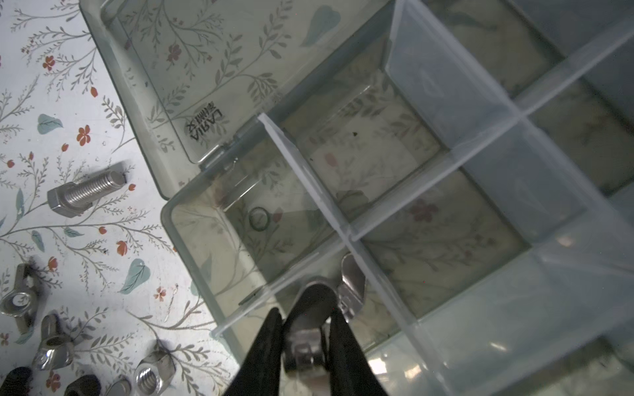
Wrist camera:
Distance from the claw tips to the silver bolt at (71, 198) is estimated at 20 centimeters.
